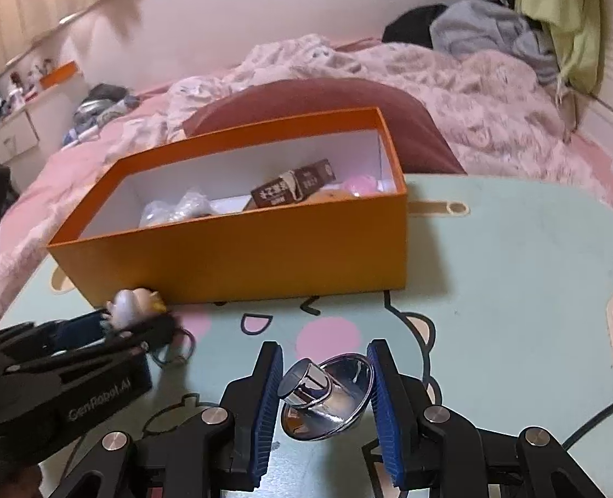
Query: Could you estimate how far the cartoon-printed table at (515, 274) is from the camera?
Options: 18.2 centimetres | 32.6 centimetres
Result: 18.2 centimetres
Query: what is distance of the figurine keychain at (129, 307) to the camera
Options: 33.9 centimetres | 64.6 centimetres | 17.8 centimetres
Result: 17.8 centimetres
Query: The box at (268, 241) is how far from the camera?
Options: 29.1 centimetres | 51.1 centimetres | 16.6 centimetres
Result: 16.6 centimetres
